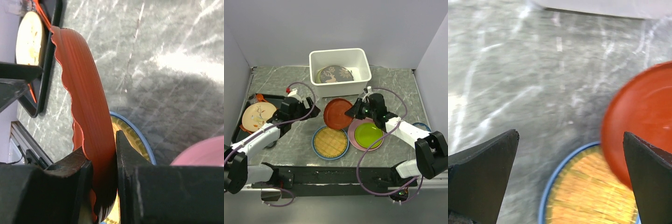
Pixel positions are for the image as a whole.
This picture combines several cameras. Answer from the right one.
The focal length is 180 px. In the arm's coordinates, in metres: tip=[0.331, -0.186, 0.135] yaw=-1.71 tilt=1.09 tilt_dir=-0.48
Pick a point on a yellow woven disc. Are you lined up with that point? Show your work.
Yellow woven disc: pixel (587, 196)
Going straight down, the gripper lands at: (526, 133)
Error right in the picture ≈ 0.096 m
Error up in the picture ≈ -0.096 m
Picture right, in the arm's axes = (cos(yaw), sin(yaw)) = (cos(-1.71), sin(-1.71)) = (-0.139, -0.990)
Picture up, in the arm's axes = (-sin(yaw), cos(yaw)) = (0.990, -0.139)
Move = error right * picture right + error up * picture up = 0.096 * (-0.139, -0.990) + (-0.096) * (0.990, -0.139) = (-0.108, -0.082) m
New position = tip + move = (0.331, -0.186) + (-0.108, -0.082) = (0.223, -0.268) m
Distance to move = sqrt((-0.108)^2 + (-0.082)^2) = 0.136 m
Lined up (within 0.02 m)? 0.136 >= 0.02, so no
